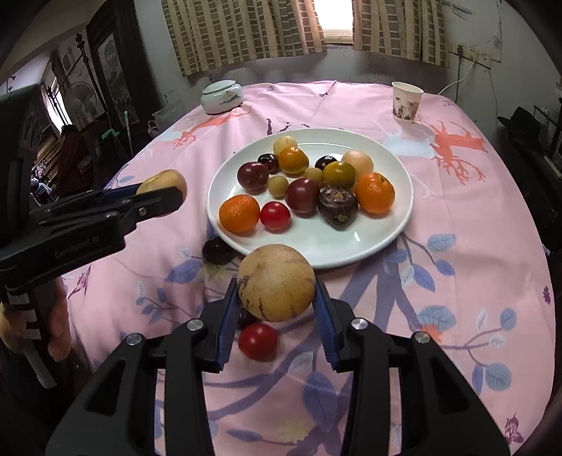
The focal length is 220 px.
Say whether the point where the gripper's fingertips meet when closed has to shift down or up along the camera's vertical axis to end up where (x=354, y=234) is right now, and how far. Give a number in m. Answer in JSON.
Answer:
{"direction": "up", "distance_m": 0.031}

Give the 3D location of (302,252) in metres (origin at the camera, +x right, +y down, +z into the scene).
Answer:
(0.025, 0.023, 0.218)

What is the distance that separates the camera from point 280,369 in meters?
0.15

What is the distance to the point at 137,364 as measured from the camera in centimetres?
5.0

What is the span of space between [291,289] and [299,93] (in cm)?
63.3

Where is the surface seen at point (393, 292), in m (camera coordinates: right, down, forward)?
(0.110, 0.060, 0.179)

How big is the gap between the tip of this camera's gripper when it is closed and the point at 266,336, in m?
0.06

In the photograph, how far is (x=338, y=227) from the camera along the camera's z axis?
231mm

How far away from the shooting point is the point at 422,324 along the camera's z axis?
0.492 ft

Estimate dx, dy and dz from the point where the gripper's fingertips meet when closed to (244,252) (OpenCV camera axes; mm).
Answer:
(-32, -16, 66)

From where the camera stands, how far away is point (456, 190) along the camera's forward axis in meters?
0.23

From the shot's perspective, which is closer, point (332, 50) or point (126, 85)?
point (332, 50)

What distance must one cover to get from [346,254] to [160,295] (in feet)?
0.70

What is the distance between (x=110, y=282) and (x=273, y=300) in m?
0.29

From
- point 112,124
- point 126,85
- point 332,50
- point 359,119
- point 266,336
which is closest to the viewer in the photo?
point 266,336

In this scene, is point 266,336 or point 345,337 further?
point 266,336

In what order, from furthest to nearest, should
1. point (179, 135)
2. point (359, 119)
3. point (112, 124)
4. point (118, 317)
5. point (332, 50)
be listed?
point (112, 124) > point (332, 50) > point (179, 135) > point (359, 119) > point (118, 317)

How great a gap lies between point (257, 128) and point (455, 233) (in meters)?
0.42

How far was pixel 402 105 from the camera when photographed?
34.5cm

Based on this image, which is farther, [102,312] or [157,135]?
[157,135]

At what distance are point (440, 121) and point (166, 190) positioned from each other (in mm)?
552

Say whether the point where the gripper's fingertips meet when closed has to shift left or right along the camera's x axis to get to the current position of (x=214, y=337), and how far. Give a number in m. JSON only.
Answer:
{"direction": "left", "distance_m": 0.025}

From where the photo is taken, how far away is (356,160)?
0.26 metres

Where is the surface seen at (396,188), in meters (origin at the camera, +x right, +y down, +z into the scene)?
(0.147, -0.051, 0.236)

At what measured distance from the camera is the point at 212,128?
499 mm

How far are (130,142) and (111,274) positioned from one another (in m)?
1.72

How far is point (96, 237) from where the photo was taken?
0.08 meters
